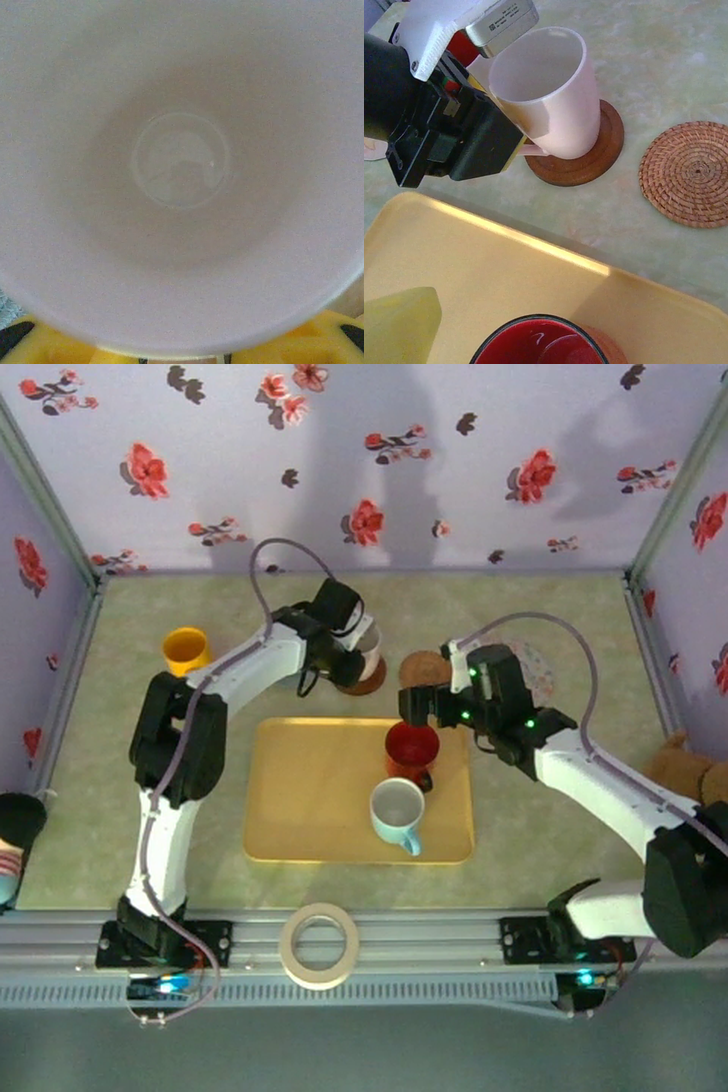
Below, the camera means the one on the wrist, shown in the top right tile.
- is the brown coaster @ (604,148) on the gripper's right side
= Yes
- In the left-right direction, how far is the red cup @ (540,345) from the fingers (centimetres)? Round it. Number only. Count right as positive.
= -3
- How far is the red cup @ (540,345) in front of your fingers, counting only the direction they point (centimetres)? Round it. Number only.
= 8
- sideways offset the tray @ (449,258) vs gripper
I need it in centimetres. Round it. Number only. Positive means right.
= -13
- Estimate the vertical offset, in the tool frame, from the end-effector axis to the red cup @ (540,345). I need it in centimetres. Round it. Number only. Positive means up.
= -13
